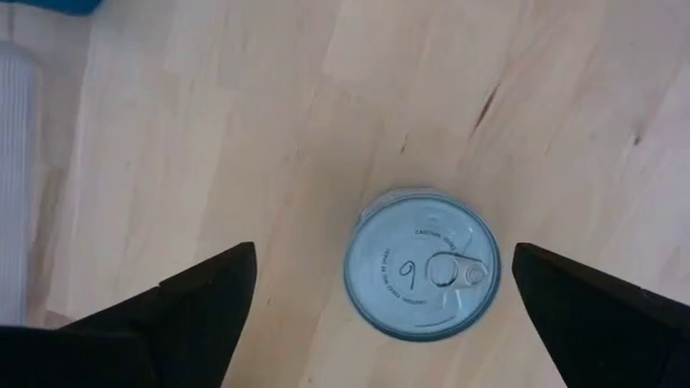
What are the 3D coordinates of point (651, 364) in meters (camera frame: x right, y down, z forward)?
(0.055, 0.030, 0.062)

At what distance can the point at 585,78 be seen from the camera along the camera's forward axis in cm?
18.9

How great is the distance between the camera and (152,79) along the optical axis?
0.211 m

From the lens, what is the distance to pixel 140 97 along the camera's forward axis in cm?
21.3

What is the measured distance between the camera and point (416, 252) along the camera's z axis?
18.3cm

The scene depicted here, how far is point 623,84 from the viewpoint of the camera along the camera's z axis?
0.189 m

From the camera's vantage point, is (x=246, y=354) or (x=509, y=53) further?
(x=246, y=354)

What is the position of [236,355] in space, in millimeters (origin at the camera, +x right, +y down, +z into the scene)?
(-79, 112, 245)

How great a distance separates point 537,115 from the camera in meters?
0.195

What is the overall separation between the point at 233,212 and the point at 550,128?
0.197 meters

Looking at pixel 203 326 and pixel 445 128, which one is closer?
pixel 203 326

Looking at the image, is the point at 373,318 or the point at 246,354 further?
the point at 246,354

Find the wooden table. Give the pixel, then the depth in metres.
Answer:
(216,129), 0.215 metres

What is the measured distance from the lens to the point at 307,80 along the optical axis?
8.03 inches

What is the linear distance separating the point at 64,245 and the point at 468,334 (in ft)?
0.906

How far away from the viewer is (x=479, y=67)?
0.193m

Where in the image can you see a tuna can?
[423,264]

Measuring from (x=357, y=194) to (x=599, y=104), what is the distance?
14.5 cm

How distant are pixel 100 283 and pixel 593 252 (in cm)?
32.1
